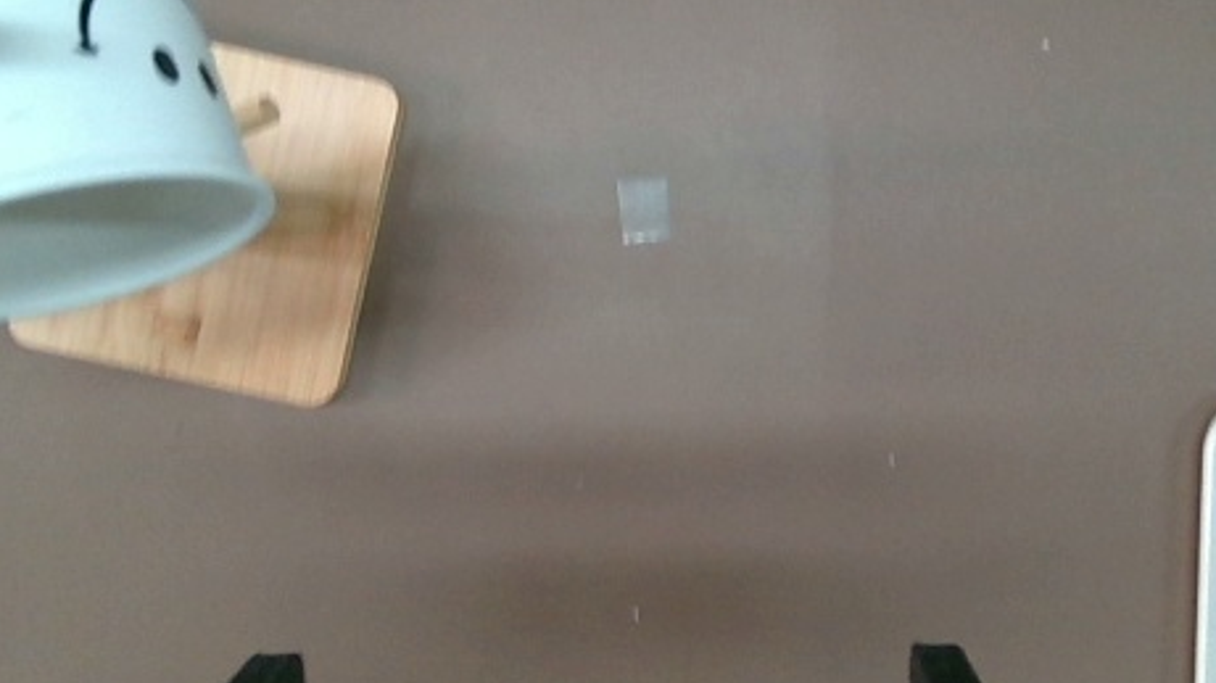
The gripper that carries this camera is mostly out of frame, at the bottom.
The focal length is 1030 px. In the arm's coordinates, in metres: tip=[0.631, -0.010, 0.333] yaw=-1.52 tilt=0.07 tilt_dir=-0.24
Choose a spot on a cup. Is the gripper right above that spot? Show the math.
Cup: at (32, 148)
Where the gripper would land: (645, 397)
Gap right in the image: about -0.121 m
Gap up in the image: about 0.092 m
Image right, in the arm's axes = (cos(yaw), sin(yaw)) = (cos(-1.52), sin(-1.52)) = (0.051, -0.999)
Image up, in the arm's axes = (-sin(yaw), cos(yaw)) = (0.999, 0.051)
Move = gap right * image right + gap up * image up = -0.121 * (0.051, -0.999) + 0.092 * (0.999, 0.051) = (0.086, 0.126) m
Goal = tip + move = (0.631, -0.010) + (0.086, 0.126) = (0.717, 0.116) m
Length of the move = sqrt(0.086^2 + 0.126^2) = 0.153 m
Lined up (within 0.02 m)? 0.153 >= 0.02, so no
